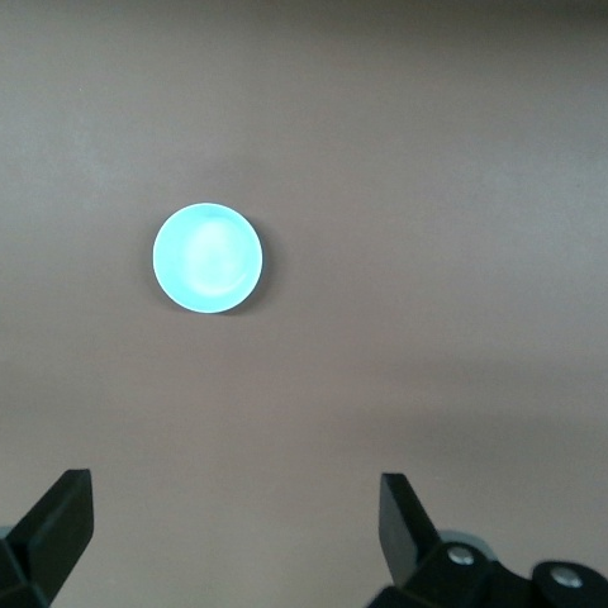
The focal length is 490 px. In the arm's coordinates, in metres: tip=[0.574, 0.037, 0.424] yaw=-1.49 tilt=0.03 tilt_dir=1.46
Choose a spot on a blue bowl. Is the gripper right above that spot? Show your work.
Blue bowl: pixel (208, 257)
Where the gripper would land: (272, 316)
Error right in the image ≈ -0.074 m
Error up in the image ≈ 0.072 m
Image right, in the arm's axes = (cos(yaw), sin(yaw)) = (cos(-1.49), sin(-1.49)) = (0.081, -0.997)
Image up, in the arm's axes = (-sin(yaw), cos(yaw)) = (0.997, 0.081)
Move = error right × image right + error up × image up = -0.074 × (0.081, -0.997) + 0.072 × (0.997, 0.081) = (0.066, 0.080) m
Target = tip + move = (0.574, 0.037) + (0.066, 0.080) = (0.640, 0.117) m
Distance to move = √(0.066² + 0.080²) = 0.104 m
Lined up (within 0.02 m)? 0.104 ≥ 0.02, so no
